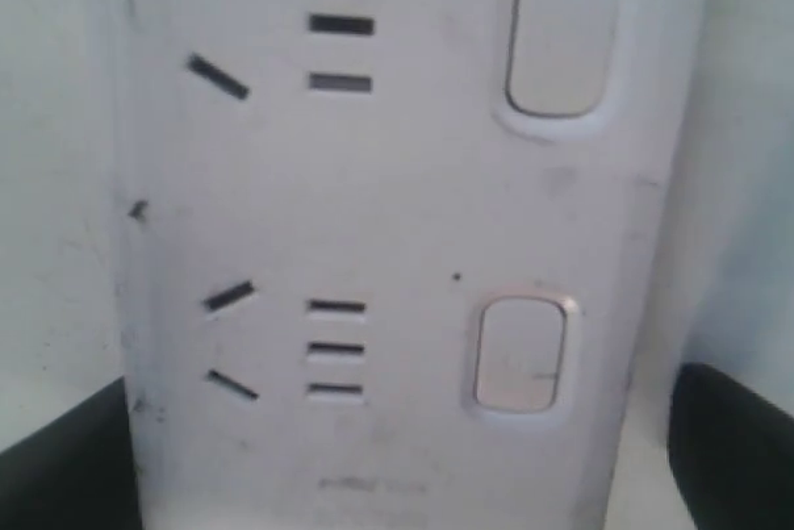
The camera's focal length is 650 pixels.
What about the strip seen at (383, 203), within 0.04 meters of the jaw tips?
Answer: no
